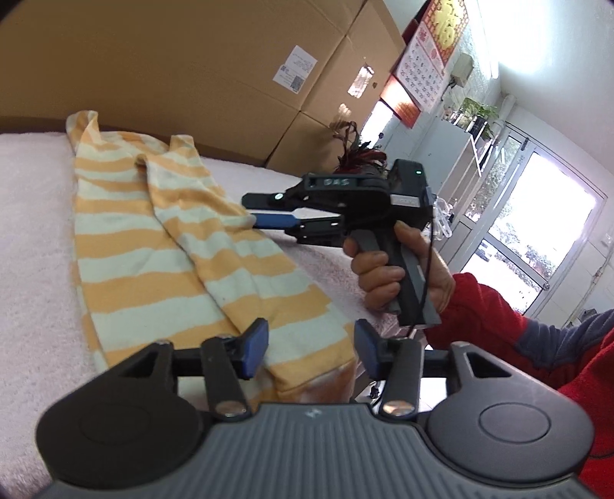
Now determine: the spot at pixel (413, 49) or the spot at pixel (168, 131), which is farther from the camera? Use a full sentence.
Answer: Ranking the spot at pixel (413, 49) and the spot at pixel (168, 131) by depth, the farther comes out as the spot at pixel (413, 49).
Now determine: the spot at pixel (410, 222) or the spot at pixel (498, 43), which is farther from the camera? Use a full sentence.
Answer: Ranking the spot at pixel (410, 222) and the spot at pixel (498, 43) by depth, the farther comes out as the spot at pixel (498, 43).
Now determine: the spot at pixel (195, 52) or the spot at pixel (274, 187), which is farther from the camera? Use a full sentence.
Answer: Ranking the spot at pixel (195, 52) and the spot at pixel (274, 187) by depth, the farther comes out as the spot at pixel (274, 187).
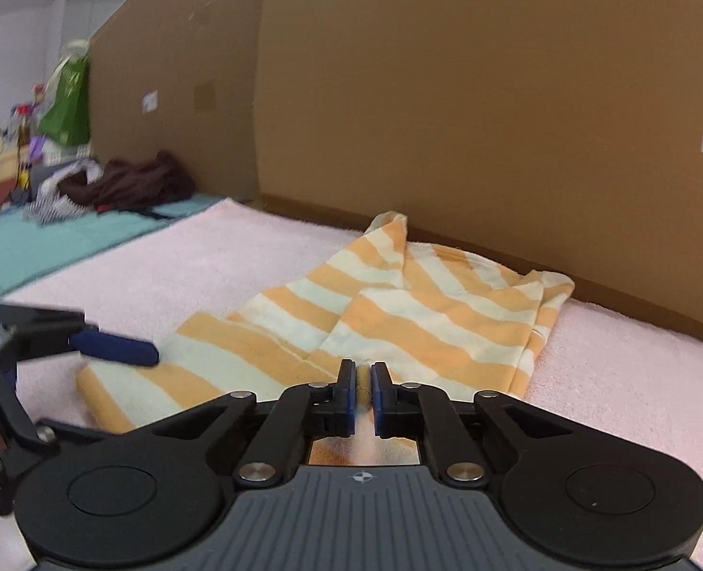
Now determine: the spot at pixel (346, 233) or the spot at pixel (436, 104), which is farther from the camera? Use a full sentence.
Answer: Ranking the spot at pixel (346, 233) and the spot at pixel (436, 104) by depth, the farther comes out as the spot at pixel (346, 233).
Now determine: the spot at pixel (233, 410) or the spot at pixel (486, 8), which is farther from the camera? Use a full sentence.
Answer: Ranking the spot at pixel (233, 410) and the spot at pixel (486, 8) by depth, the farther comes out as the spot at pixel (486, 8).
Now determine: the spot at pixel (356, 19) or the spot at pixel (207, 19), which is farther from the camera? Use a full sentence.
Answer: Ranking the spot at pixel (356, 19) and the spot at pixel (207, 19) by depth, the farther comes out as the spot at pixel (207, 19).
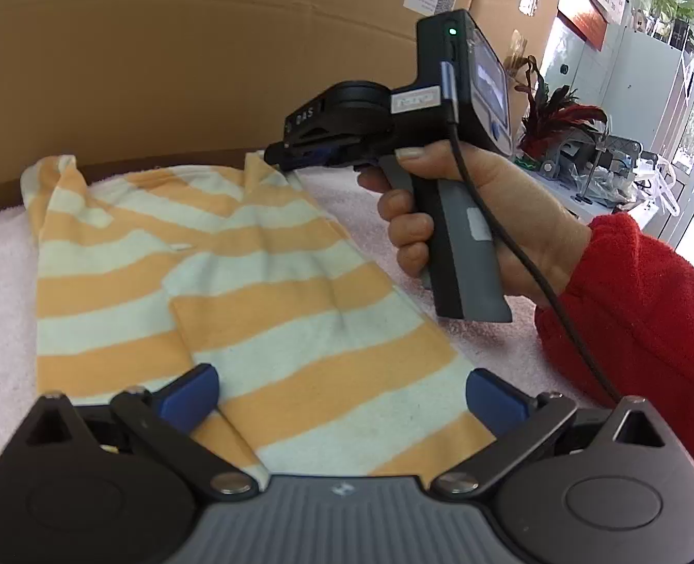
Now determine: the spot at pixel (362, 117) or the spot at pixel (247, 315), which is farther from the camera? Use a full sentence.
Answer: Ranking the spot at pixel (362, 117) and the spot at pixel (247, 315) by depth, the farther comes out as the spot at pixel (362, 117).
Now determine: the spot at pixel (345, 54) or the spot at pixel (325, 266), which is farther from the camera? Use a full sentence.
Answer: Ranking the spot at pixel (345, 54) and the spot at pixel (325, 266) by depth, the farther comes out as the spot at pixel (345, 54).
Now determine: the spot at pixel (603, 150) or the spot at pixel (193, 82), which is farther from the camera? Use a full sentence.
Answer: Ranking the spot at pixel (603, 150) and the spot at pixel (193, 82) by depth, the farther comes out as the spot at pixel (603, 150).
